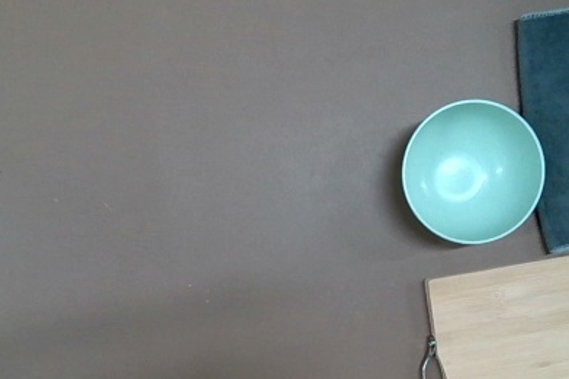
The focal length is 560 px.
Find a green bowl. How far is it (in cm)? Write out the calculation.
Position in the image: (473, 156)
Edge pixels: (473, 100), (473, 243)
Apparent span = 243 - 100 = 143 px
Actual span: about 13.5 cm
Depth = focal length * actual span / apparent span = 560 * 13.5 / 143 = 52.9 cm
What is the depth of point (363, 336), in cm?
58.6
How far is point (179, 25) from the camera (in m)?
0.565
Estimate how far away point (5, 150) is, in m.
0.575
